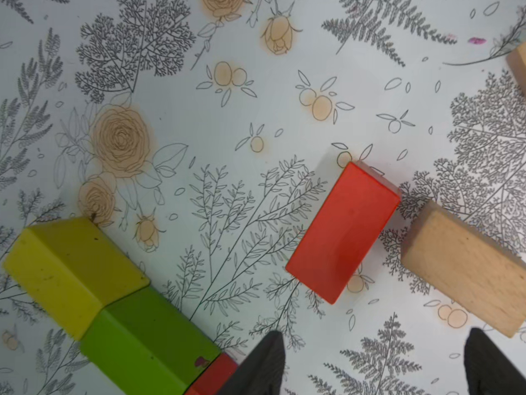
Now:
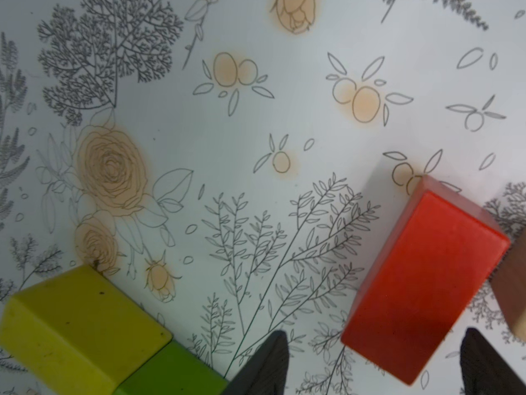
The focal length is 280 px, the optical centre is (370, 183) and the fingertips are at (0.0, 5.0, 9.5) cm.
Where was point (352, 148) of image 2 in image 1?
[310, 137]
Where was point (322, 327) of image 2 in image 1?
[276, 276]
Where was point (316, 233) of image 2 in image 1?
[278, 200]
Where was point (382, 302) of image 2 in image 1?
[315, 241]
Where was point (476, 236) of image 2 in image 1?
[379, 195]
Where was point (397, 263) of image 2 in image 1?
[327, 213]
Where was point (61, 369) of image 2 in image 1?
[57, 290]
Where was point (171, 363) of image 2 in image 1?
[147, 301]
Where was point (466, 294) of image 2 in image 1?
[371, 235]
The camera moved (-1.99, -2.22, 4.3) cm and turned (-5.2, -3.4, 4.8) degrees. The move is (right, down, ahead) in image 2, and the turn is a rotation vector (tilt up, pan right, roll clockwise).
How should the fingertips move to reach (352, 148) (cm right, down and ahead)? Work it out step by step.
Same point in image 1: (310, 137)
Lens distortion: small
With the camera's turn undone = (310, 137) rotated by (5.2, 3.4, -4.8) degrees = (322, 116)
Disparity in y = 116 - 148 = -32 px
Pixels from centre = 116 - 183 = -67 px
Depth = (focal length × move down - pixels from centre × move ahead) / disparity = (280 × (-2.22) - (-67) × 4.3) / (-32) = (-621.6 - (-288.1)) / (-32) = -333.5 / (-32) = 10.4 cm
Right of the camera = (x - centre x) × depth / focal length = (352 - 370) × 10.4 / 280 = -0.7 cm
Down from the camera = (y - centre y) × depth / focal length = (148 - 183) × 10.4 / 280 = -1.3 cm
From the fingertips = (right, down, depth) - fingertips = (-0.7, -1.3, 10.4) - (0.0, 5.0, 9.5) = (-0.7, -6.3, 0.9) cm
Is that point where the fingertips would close? no
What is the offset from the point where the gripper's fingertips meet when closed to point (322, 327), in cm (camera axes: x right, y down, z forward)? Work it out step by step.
Same point in image 1: (276, 276)
Lens distortion: small
With the camera's turn undone = (276, 276) rotated by (5.2, 3.4, -4.8) degrees = (303, 254)
Disparity in y = 254 - 327 = -73 px
Pixels from centre = 254 - 183 = 71 px
Depth = (focal length × move down - pixels from centre × move ahead) / disparity = (280 × (-2.22) - 71 × 4.3) / (-73) = (-621.6 - 305.3) / (-73) = -926.9 / (-73) = 12.7 cm
Right of the camera ≈ -2.2 cm
Down from the camera ≈ 6.1 cm
From the fingertips = (right, down, depth) - fingertips = (-2.2, 6.1, 12.7) - (0.0, 5.0, 9.5) = (-2.2, 1.1, 3.2) cm
Is that point where the fingertips would close? no
